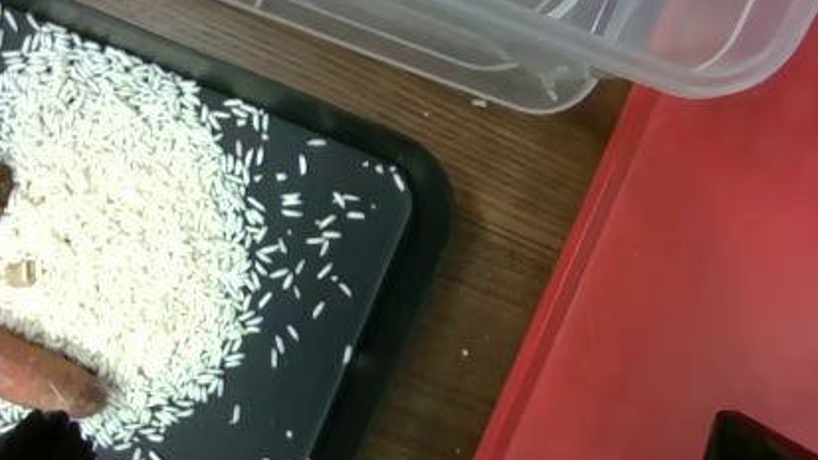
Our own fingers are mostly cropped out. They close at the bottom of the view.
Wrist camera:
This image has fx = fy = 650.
Are you pointing at the black tray at (355, 185) closely enough that the miss is under 40 mm? (Y/N)
Y
In the approach direction, what's the distance between the fingertips and the black tray at (355, 185)? (Unit: mm) Tell me briefly.
Estimated 135 mm.
